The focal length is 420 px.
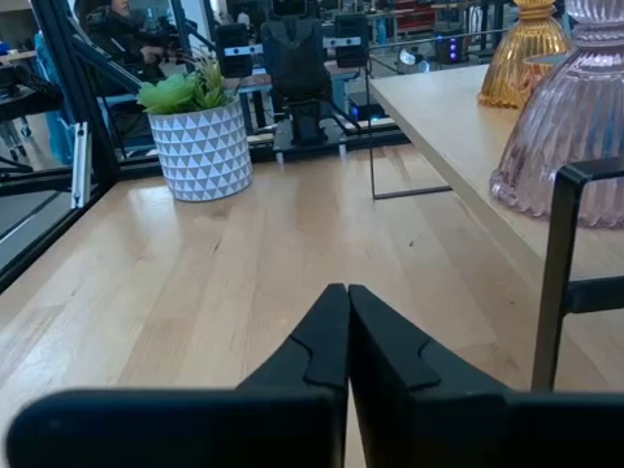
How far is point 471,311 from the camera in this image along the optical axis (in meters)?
0.33

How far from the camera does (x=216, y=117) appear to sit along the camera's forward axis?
573 millimetres

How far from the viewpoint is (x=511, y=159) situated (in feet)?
0.61

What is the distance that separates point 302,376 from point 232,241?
1.428 feet

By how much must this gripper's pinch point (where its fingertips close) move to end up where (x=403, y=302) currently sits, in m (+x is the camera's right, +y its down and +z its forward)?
(0.066, 0.038, 0.243)

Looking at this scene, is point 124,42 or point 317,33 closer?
point 317,33

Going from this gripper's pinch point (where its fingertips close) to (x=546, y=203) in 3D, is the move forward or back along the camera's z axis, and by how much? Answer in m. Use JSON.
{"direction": "forward", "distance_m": 0.054}

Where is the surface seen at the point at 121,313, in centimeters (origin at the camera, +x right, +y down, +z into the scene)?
(-17.4, 7.3, 38.6)

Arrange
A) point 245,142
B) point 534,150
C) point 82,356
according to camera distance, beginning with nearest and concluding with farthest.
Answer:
1. point 534,150
2. point 82,356
3. point 245,142

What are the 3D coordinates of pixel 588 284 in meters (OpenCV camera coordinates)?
(0.083, 0.015, 0.126)

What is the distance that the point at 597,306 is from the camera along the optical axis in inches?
5.06

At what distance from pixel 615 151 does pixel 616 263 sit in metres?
0.04

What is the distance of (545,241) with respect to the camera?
14.9 centimetres

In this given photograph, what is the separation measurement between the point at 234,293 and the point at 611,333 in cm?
29.8

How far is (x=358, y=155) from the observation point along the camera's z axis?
0.69m

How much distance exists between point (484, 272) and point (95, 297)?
0.37 m

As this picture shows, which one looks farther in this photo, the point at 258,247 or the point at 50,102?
the point at 50,102

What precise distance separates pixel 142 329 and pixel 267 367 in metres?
0.33

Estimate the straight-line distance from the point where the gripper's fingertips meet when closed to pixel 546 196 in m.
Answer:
0.10

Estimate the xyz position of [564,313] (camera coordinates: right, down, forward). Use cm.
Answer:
(7.7, 2.4, 12.9)

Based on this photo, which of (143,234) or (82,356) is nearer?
(82,356)

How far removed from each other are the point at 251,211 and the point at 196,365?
268 mm

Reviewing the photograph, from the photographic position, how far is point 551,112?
16.8 cm

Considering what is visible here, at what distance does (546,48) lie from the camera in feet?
0.95

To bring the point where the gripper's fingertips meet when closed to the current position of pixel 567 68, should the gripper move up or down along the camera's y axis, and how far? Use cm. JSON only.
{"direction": "up", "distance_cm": 8.3}

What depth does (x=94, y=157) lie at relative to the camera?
70.8 cm

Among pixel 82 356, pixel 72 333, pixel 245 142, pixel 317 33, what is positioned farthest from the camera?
pixel 245 142
